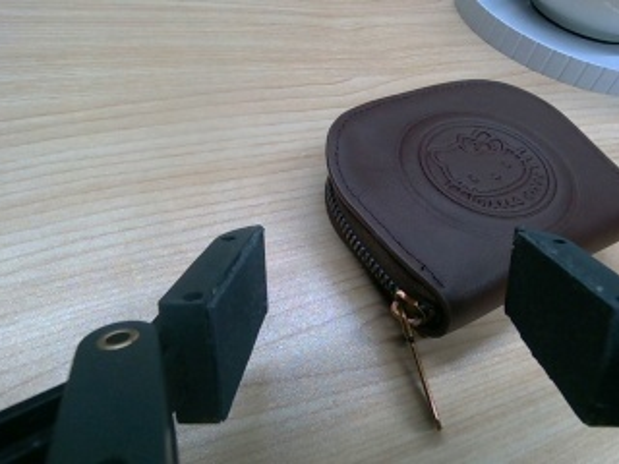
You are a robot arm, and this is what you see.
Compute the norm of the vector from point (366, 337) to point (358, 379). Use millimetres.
Approximately 14 millimetres.

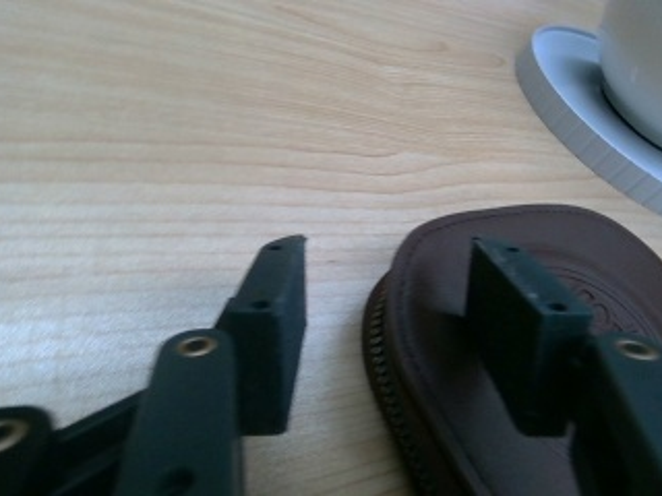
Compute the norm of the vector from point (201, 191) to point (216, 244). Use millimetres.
Approximately 20 millimetres.

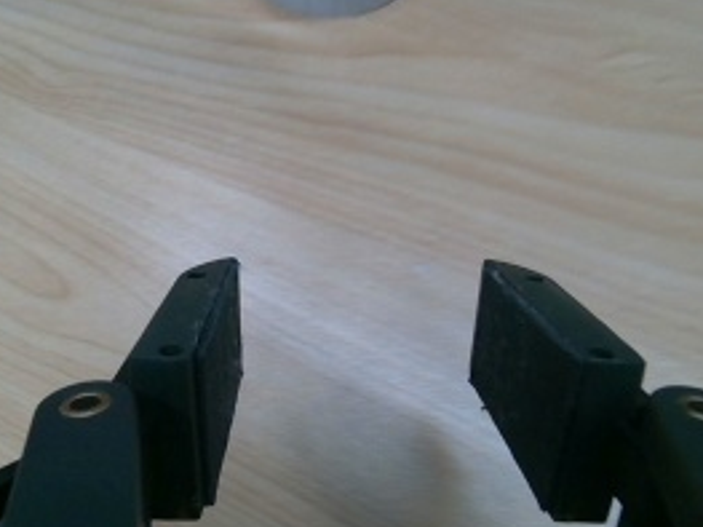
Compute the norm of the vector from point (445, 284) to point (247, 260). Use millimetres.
Approximately 49 millimetres.

